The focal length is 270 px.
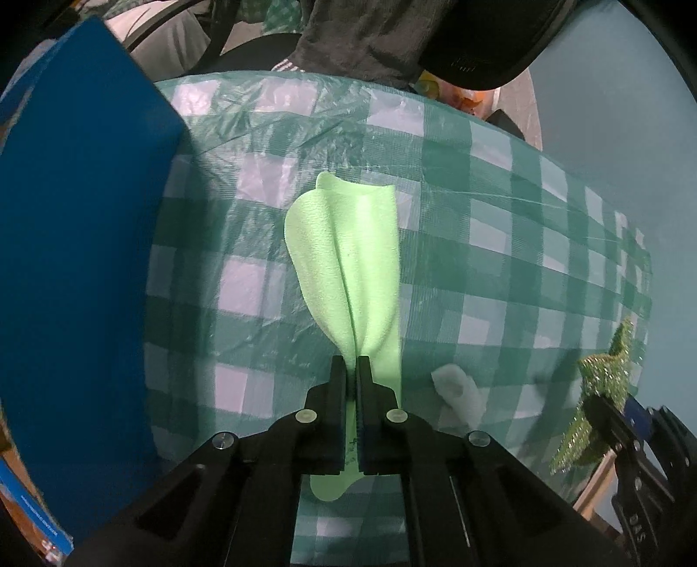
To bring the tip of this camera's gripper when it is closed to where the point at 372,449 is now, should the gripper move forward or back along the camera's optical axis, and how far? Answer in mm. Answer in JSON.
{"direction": "back", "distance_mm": 63}

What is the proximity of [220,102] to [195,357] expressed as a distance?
158mm

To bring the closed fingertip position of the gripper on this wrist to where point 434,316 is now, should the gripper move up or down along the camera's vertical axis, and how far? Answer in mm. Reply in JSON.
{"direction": "up", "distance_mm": 22}

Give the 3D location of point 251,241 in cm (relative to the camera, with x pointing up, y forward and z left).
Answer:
(2.8, 13.3, 5.0)

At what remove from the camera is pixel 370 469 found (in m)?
0.064

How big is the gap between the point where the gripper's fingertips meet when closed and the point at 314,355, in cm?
2.0

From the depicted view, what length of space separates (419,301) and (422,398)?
2.36 inches

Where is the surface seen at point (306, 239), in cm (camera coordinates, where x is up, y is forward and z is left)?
(2.4, 11.4, 1.8)

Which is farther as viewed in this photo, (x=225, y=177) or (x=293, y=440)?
(x=225, y=177)

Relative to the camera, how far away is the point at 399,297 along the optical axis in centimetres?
14.4

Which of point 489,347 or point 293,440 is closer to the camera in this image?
point 293,440

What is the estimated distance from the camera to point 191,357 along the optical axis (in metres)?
0.132

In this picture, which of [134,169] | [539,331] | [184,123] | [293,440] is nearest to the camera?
[293,440]

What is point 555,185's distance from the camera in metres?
0.154

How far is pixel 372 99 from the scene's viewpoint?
0.134m

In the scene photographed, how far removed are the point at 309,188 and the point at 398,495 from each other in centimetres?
21.3

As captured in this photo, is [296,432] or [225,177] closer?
[296,432]

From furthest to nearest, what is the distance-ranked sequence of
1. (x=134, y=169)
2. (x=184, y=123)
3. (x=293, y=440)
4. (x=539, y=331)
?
1. (x=539, y=331)
2. (x=184, y=123)
3. (x=134, y=169)
4. (x=293, y=440)

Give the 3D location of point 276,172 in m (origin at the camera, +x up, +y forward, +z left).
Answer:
(0.066, 0.132, 0.038)

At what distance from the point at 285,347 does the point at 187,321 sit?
5.8 cm

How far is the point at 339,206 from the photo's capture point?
0.394 ft

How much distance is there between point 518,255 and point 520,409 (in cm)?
11.7

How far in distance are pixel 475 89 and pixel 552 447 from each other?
18.25 inches

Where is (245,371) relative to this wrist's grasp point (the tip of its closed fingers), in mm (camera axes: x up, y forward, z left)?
(-8, 6, 56)

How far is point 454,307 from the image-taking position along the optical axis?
148mm

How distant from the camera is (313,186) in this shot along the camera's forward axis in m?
0.134

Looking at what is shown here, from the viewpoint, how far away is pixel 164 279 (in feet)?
0.419
